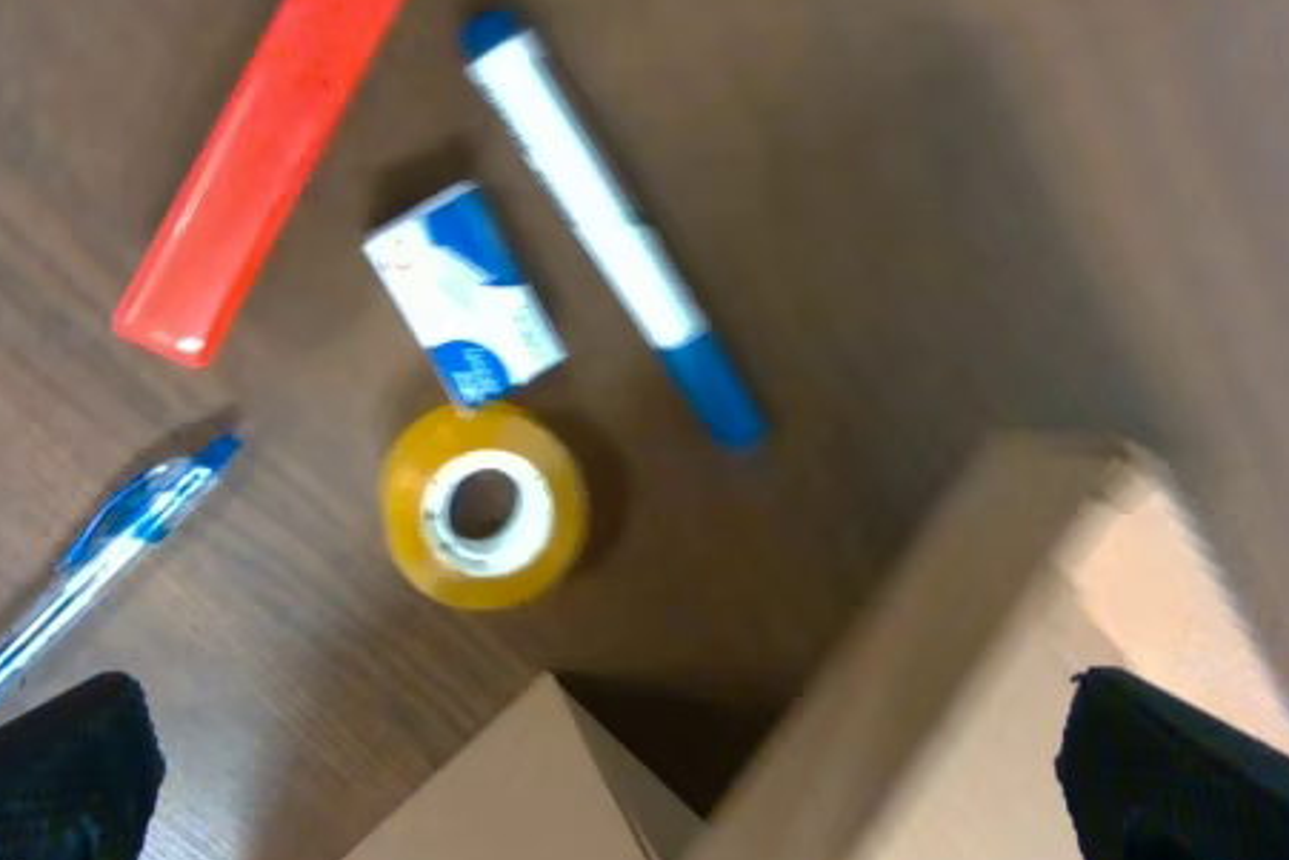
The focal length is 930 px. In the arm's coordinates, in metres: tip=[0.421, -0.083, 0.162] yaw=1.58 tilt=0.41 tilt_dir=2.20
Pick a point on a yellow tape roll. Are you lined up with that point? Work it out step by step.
Yellow tape roll: pixel (490, 572)
Where the gripper would land: (410, 379)
Gap right in the image ≈ 0.018 m
Gap up in the image ≈ -0.052 m
Image right, in the arm's axes = (cos(yaw), sin(yaw)) = (cos(1.58), sin(1.58)) = (-0.009, 1.000)
Image up, in the arm's axes = (-sin(yaw), cos(yaw)) = (-1.000, -0.009)
Move = gap right × image right + gap up × image up = 0.018 × (-0.009, 1.000) + (-0.052) × (-1.000, -0.009) = (0.052, 0.018) m
New position = tip + move = (0.421, -0.083) + (0.052, 0.018) = (0.473, -0.065) m
Distance to move = √(0.052² + 0.018²) = 0.055 m
Lined up (within 0.02 m)? 0.055 ≥ 0.02, so no
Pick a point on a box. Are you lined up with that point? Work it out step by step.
Box: pixel (438, 255)
Where the gripper would land: (410, 379)
Gap right in the image ≈ 0.006 m
Gap up in the image ≈ 0.035 m
Image right, in the arm's axes = (cos(yaw), sin(yaw)) = (cos(1.58), sin(1.58)) = (-0.009, 1.000)
Image up, in the arm's axes = (-sin(yaw), cos(yaw)) = (-1.000, -0.009)
Move = gap right × image right + gap up × image up = 0.006 × (-0.009, 1.000) + 0.035 × (-1.000, -0.009) = (-0.035, 0.006) m
New position = tip + move = (0.421, -0.083) + (-0.035, 0.006) = (0.386, -0.077) m
Distance to move = √((-0.035)² + 0.006²) = 0.036 m
Lined up (within 0.02 m)? 0.036 ≥ 0.02, so no
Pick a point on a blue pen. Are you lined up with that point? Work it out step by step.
Blue pen: pixel (510, 64)
Where the gripper would land: (410, 379)
Gap right in the image ≈ 0.026 m
Gap up in the image ≈ 0.083 m
Image right, in the arm's axes = (cos(yaw), sin(yaw)) = (cos(1.58), sin(1.58)) = (-0.009, 1.000)
Image up, in the arm's axes = (-sin(yaw), cos(yaw)) = (-1.000, -0.009)
Move = gap right × image right + gap up × image up = 0.026 × (-0.009, 1.000) + 0.083 × (-1.000, -0.009) = (-0.083, 0.025) m
New position = tip + move = (0.421, -0.083) + (-0.083, 0.025) = (0.338, -0.058) m
Distance to move = √((-0.083)² + 0.025²) = 0.087 m
Lined up (within 0.02 m)? 0.087 ≥ 0.02, so no
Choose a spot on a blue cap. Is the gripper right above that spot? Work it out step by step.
Blue cap: pixel (698, 364)
Where the gripper would land: (410, 379)
Gap right in the image ≈ 0.080 m
Gap up in the image ≈ 0.002 m
Image right, in the arm's axes = (cos(yaw), sin(yaw)) = (cos(1.58), sin(1.58)) = (-0.009, 1.000)
Image up, in the arm's axes = (-sin(yaw), cos(yaw)) = (-1.000, -0.009)
Move = gap right × image right + gap up × image up = 0.080 × (-0.009, 1.000) + 0.002 × (-1.000, -0.009) = (-0.003, 0.080) m
New position = tip + move = (0.421, -0.083) + (-0.003, 0.080) = (0.418, -0.003) m
Distance to move = √((-0.003)² + 0.080²) = 0.080 m
Lined up (within 0.02 m)? 0.080 ≥ 0.02, so no
